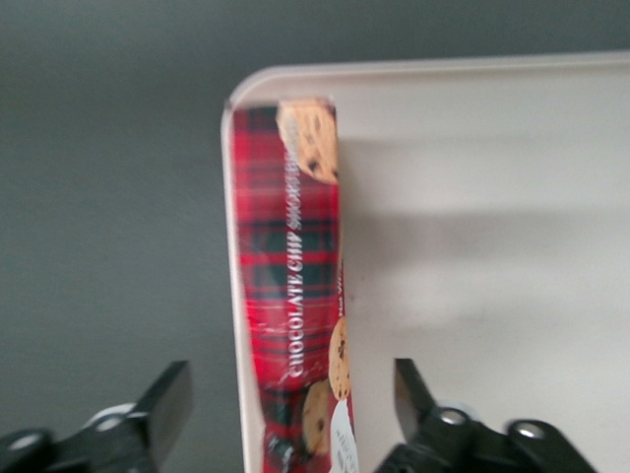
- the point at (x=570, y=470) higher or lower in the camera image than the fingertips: Lower
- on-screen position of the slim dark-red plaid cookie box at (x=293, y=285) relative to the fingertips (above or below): Above
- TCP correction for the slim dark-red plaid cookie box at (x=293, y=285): Right 0.3 centimeters, up 4.1 centimeters
